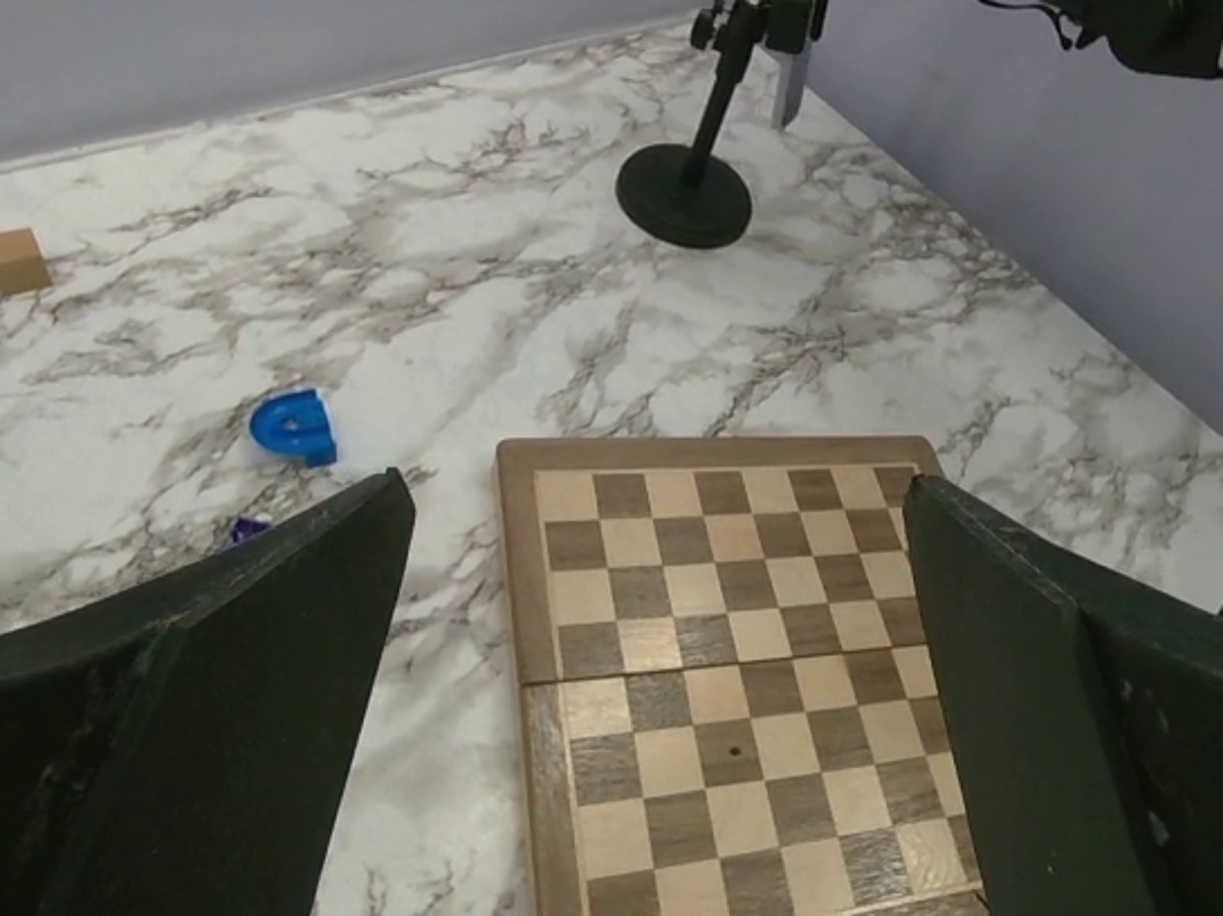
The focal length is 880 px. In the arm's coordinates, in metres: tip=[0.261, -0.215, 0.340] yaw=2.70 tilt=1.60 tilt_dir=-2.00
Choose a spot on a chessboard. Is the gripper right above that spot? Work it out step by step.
Chessboard: at (741, 647)
Going straight down, the gripper lands at: (481, 905)
Error right in the image ≈ 0.114 m
Error up in the image ≈ 0.121 m
Image right, in the arm's axes = (cos(yaw), sin(yaw)) = (cos(2.70), sin(2.70)) = (-0.904, 0.427)
Image up, in the arm's axes = (-sin(yaw), cos(yaw)) = (-0.427, -0.904)
Move = error right × image right + error up × image up = 0.114 × (-0.904, 0.427) + 0.121 × (-0.427, -0.904) = (-0.155, -0.061) m
Goal = tip + move = (0.261, -0.215) + (-0.155, -0.061) = (0.106, -0.276) m
Distance to move = √((-0.155)² + (-0.061)²) = 0.167 m
Lined up (within 0.02 m)? 0.167 ≥ 0.02, so no
